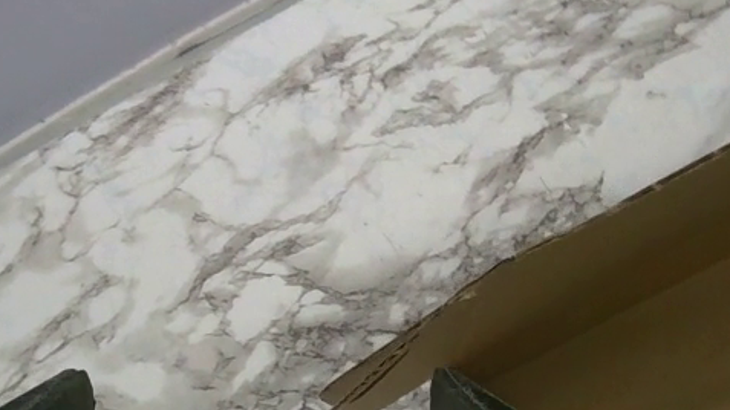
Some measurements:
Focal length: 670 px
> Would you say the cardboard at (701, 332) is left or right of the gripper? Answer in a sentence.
That's right.
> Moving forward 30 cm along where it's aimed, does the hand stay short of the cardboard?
no
